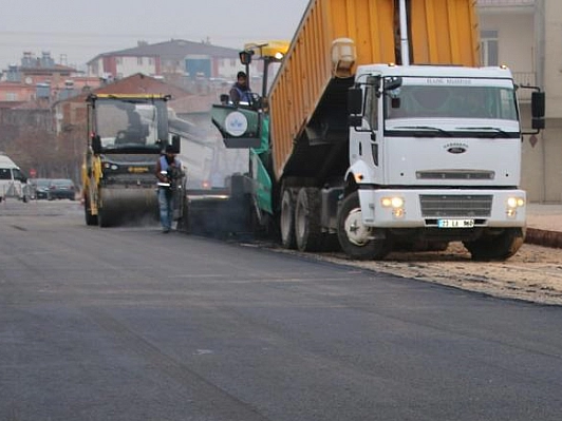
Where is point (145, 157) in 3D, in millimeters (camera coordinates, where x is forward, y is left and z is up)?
(29079, 3204, 1247)

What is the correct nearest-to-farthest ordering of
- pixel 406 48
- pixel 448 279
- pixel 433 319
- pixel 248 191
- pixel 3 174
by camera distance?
pixel 433 319
pixel 448 279
pixel 406 48
pixel 248 191
pixel 3 174

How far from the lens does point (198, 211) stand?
24.6 m

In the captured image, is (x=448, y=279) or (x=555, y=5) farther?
(x=555, y=5)

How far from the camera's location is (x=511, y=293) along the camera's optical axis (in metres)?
12.8

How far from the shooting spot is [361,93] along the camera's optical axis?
1657cm

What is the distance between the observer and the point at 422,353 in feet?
28.0

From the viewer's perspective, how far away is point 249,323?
10.0 m

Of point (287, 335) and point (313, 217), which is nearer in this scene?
point (287, 335)

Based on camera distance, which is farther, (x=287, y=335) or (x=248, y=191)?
(x=248, y=191)

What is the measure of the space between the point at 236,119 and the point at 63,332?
13198 millimetres

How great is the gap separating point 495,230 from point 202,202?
899 centimetres

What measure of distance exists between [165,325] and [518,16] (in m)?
35.9

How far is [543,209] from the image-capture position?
107 ft

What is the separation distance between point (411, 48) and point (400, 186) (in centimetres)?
219

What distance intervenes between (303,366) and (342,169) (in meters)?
11.0

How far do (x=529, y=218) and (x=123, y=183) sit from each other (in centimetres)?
956

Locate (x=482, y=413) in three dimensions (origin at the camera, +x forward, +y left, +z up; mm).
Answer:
(6596, -1079, -1087)

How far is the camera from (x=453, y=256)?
1861cm

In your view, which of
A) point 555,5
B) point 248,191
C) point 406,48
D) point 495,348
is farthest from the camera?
point 555,5

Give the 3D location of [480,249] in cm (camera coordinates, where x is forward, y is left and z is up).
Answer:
(1795, -291, -57)

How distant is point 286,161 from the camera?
19969 millimetres

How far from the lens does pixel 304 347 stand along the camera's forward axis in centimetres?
875
